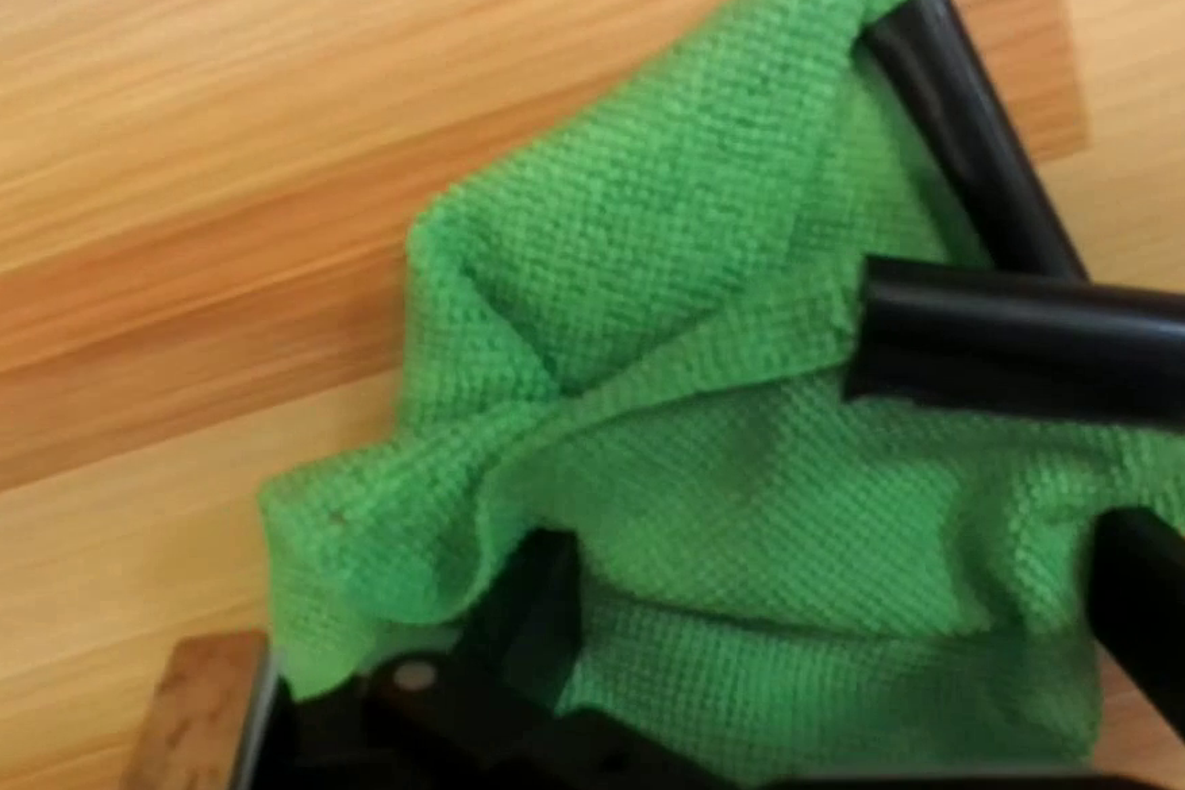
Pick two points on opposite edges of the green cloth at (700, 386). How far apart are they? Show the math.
Actual span ≈ 12.4 cm
Opposite edges: (442, 196), (1094, 677)
Apparent span = sqrt((1094 - 442)^2 + (677 - 196)^2) = 810 px
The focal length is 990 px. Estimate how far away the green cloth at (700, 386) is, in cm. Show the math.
Depth = focal length * actual span / apparent span = 990 * 12.4 / 810 = 15.2 cm
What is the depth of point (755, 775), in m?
0.164
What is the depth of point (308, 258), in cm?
15.2
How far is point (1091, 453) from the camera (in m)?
0.146
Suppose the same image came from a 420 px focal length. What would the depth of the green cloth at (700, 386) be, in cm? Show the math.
Depth = focal length * actual span / apparent span = 420 * 12.4 / 810 = 6.4 cm
